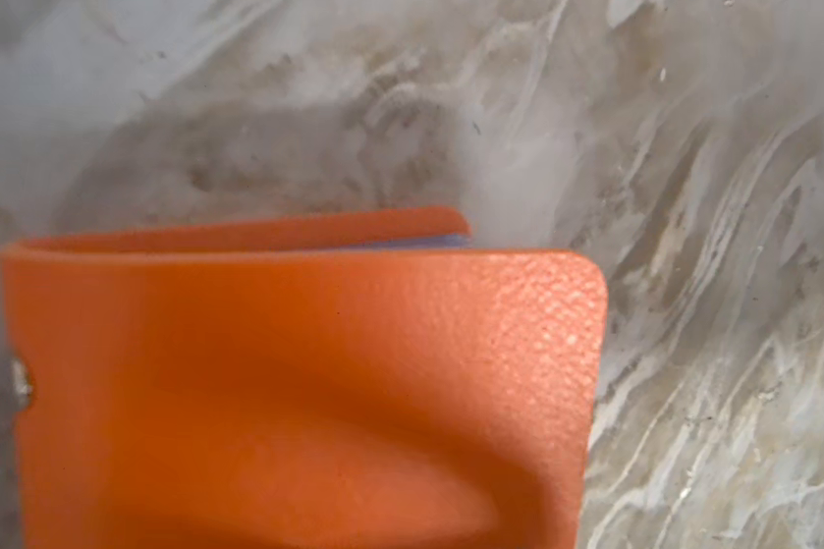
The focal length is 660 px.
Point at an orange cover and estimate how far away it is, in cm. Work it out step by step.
Pixel: (304, 421)
Opposite edges: (23, 521), (578, 506)
Span in the image = sqrt((578 - 23)^2 + (521 - 506)^2) = 555 px
True span: about 7.6 cm
Depth = focal length * true span / span in the image = 660 * 7.6 / 555 = 9.0 cm
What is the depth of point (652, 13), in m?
0.144
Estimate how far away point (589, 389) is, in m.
0.100
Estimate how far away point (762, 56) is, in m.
0.171
